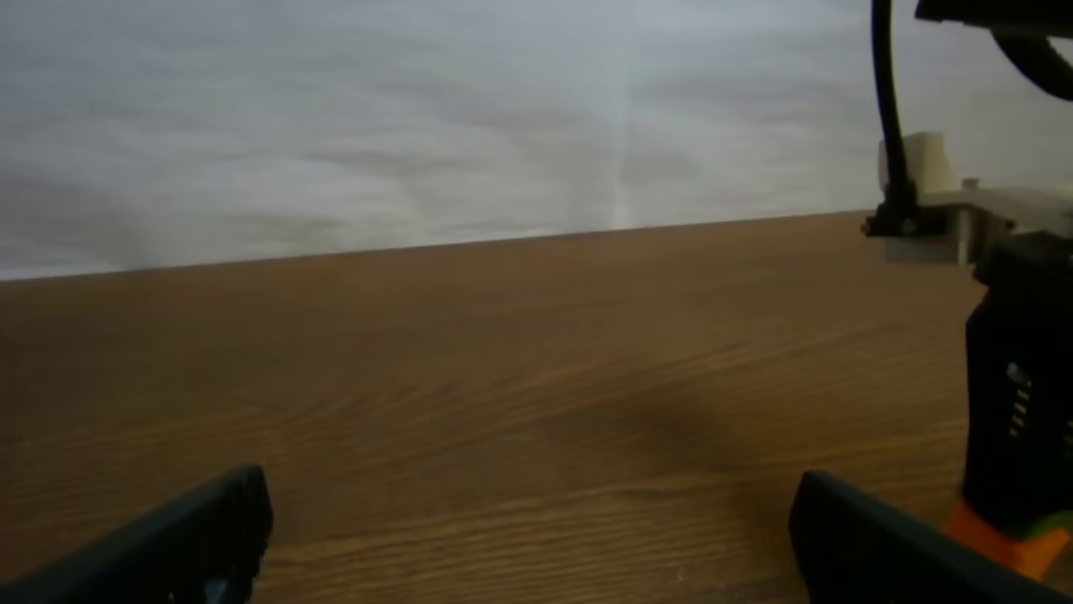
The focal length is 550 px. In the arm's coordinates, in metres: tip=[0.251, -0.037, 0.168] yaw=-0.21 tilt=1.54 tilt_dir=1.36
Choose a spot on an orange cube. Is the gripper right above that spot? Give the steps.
Orange cube: pixel (991, 536)
Spot straight below the gripper: below the image
Gap right in the image ≈ 0.186 m
Gap up in the image ≈ 0.093 m
Image right, in the arm's axes = (cos(yaw), sin(yaw)) = (cos(-0.21), sin(-0.21)) = (0.978, -0.208)
Image up, in the arm's axes = (-sin(yaw), cos(yaw)) = (0.208, 0.978)
Move = gap right × image right + gap up × image up = 0.186 × (0.978, -0.208) + 0.093 × (0.208, 0.978) = (0.201, 0.052) m
Goal = tip + move = (0.251, -0.037) + (0.201, 0.052) = (0.452, 0.015) m
Length of the move = √(0.201² + 0.052²) = 0.208 m
Lined up (within 0.02 m)? 0.208 ≥ 0.02, so no
